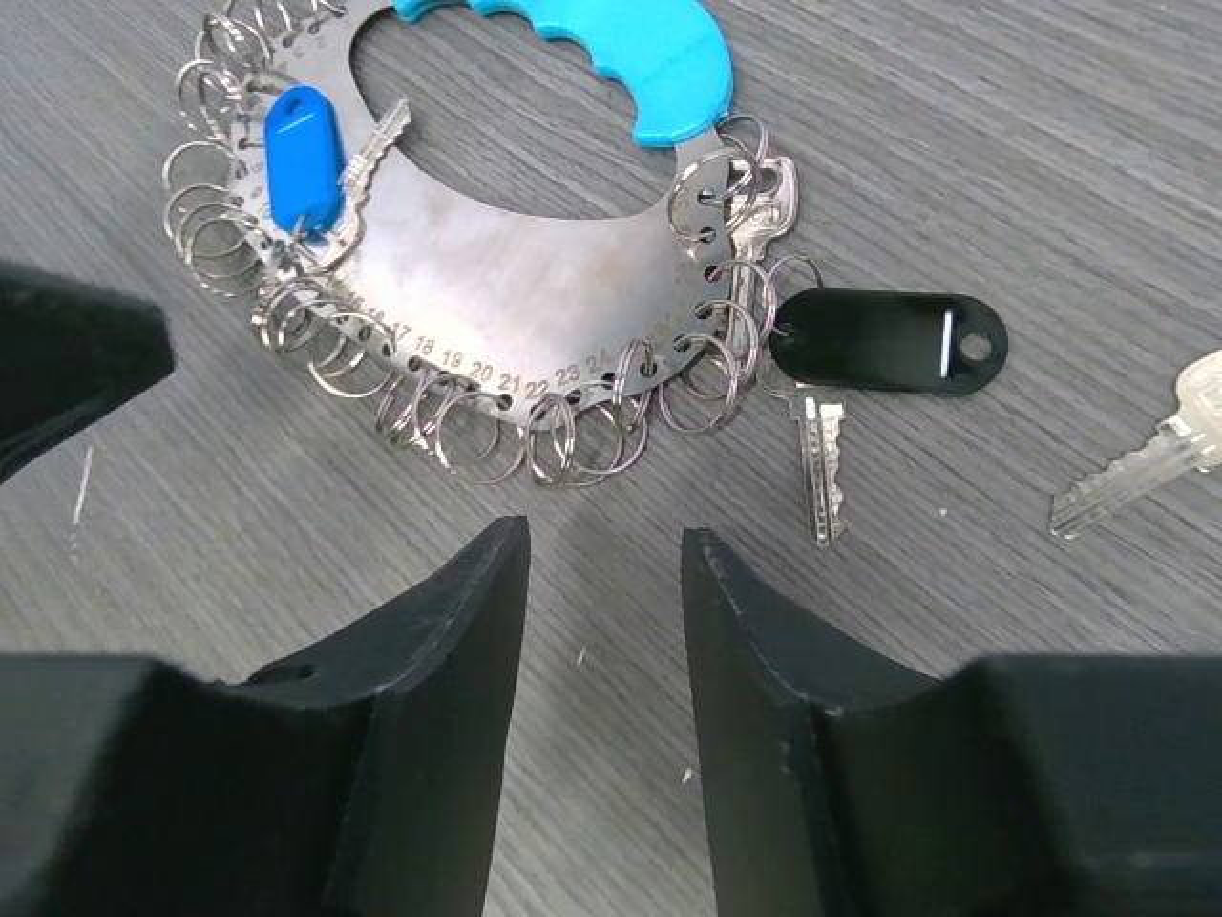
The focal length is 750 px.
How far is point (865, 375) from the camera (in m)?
0.16
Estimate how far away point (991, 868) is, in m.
0.04
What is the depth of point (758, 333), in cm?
17.1
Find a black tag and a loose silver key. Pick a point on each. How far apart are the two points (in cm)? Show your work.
Black tag: pixel (888, 344), depth ≈ 15.8 cm
Loose silver key: pixel (1146, 461), depth ≈ 14.3 cm
Difference across the image ≈ 5.1 cm
Depth difference = 15.8 - 14.3 = 1.5 cm
Distance = √(difference across the image² + depth difference²) = √(5.1² + 1.5²) = 5.3 cm
